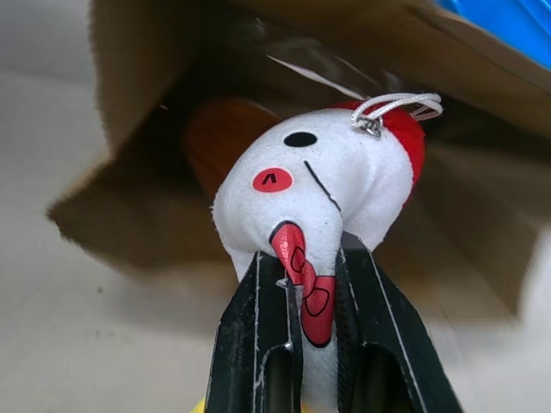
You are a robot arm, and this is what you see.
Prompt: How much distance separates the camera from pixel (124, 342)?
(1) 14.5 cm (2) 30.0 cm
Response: 1

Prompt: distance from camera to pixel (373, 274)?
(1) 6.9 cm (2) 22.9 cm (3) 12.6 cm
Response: 1

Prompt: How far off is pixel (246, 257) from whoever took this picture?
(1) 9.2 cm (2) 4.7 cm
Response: 1

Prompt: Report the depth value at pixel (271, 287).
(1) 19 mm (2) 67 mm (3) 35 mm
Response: 2

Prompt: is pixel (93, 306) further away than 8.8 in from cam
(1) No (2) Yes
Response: 1

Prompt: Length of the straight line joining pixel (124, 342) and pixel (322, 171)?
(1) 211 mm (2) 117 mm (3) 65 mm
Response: 2

